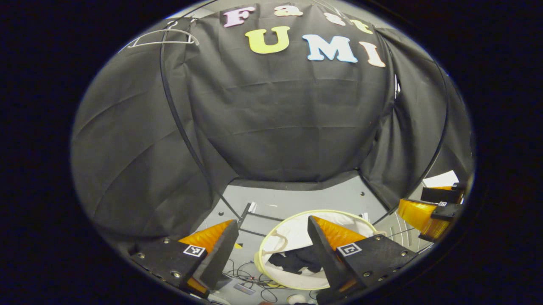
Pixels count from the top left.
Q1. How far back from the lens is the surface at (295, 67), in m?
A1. about 0.629 metres

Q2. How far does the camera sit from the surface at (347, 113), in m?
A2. about 0.706 metres

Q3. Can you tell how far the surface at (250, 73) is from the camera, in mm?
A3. about 689 millimetres

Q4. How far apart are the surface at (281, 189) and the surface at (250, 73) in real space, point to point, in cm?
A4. about 106.7 centimetres

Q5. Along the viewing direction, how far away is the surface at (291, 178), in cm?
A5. about 117.0 centimetres

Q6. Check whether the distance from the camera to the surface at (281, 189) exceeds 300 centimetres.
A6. no

